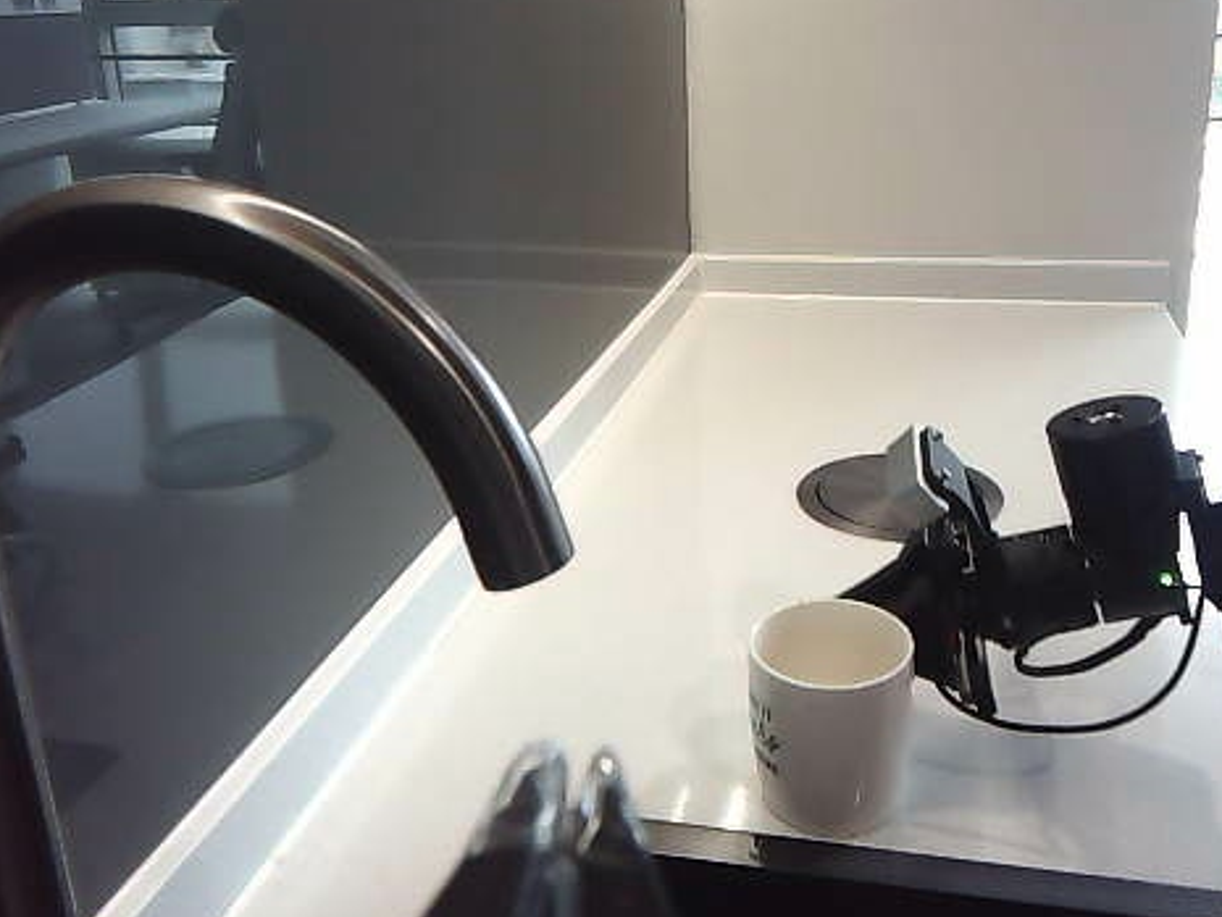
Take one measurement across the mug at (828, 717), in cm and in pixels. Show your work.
Physical size ≈ 8.2 cm
Endpoints: (750, 717), (907, 717)
Apparent size = 907 - 750 = 157 px
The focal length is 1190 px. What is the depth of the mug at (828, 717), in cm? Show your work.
Distance from the camera = focal length * physical size / apparent size = 1190 * 8.2 / 157 = 62.2 cm
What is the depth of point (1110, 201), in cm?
151.2
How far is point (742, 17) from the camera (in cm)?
151.8
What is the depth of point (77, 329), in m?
0.529
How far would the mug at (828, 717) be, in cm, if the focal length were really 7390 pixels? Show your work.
Distance from the camera = focal length * physical size / apparent size = 7390 * 8.2 / 157 = 386.0 cm
